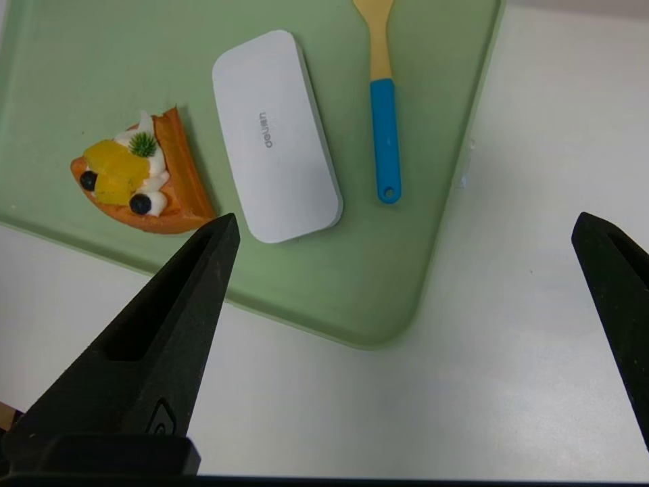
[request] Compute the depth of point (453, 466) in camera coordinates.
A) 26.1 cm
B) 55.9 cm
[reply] A
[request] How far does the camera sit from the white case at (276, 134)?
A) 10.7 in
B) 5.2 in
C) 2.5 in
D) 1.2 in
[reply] A
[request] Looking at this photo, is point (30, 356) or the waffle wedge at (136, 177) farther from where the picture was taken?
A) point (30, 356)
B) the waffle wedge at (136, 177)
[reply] A
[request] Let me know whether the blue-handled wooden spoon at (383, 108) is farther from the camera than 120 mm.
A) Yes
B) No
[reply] A
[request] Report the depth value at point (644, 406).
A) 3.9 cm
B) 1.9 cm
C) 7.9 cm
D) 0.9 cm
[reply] C
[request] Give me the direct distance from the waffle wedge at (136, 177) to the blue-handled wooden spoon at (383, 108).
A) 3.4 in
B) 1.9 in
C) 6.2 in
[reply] C
